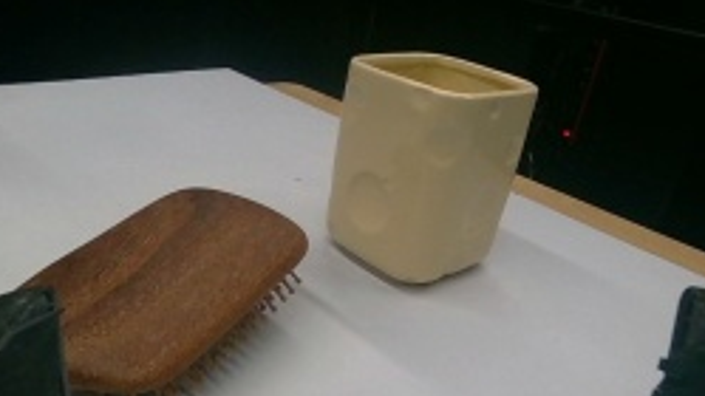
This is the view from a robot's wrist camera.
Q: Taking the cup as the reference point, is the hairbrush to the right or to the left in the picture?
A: Left
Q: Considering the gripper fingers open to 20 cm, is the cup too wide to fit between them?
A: No
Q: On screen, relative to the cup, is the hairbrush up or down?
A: Down
